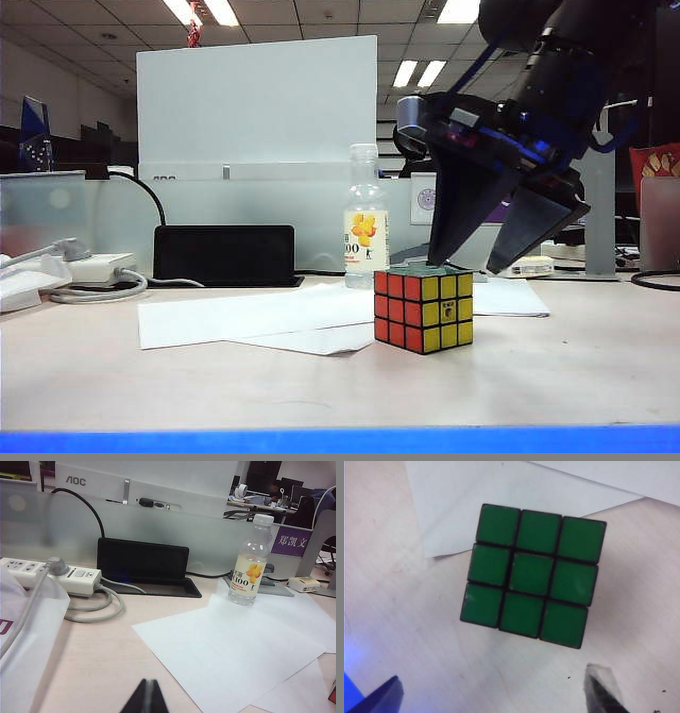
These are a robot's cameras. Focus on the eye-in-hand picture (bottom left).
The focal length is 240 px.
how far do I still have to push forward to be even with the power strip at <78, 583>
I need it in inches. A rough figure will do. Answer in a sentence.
The fingertips would draw even with the power strip at <78, 583> after a forward move of 13 in.
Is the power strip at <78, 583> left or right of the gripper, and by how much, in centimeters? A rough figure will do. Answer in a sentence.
The sideways correction needed to align the end effector with the power strip at <78, 583> is 17 cm left.
